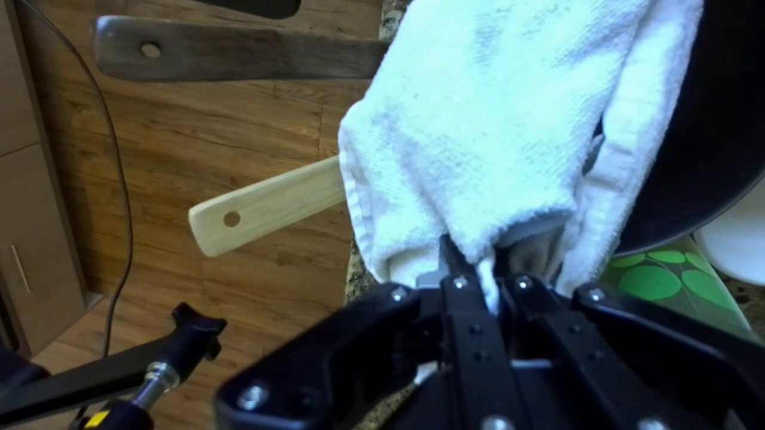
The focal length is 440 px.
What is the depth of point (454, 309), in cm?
10.9
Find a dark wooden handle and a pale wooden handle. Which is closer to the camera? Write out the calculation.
Dark wooden handle: at (150, 49), depth ≈ 17.5 cm
Pale wooden handle: at (280, 200), depth ≈ 22.0 cm
Comparison: 17.5 < 22.0
Closer: dark wooden handle
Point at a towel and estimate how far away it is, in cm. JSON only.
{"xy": [468, 142], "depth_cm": 14.1}
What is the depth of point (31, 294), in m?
1.714
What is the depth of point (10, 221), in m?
1.550
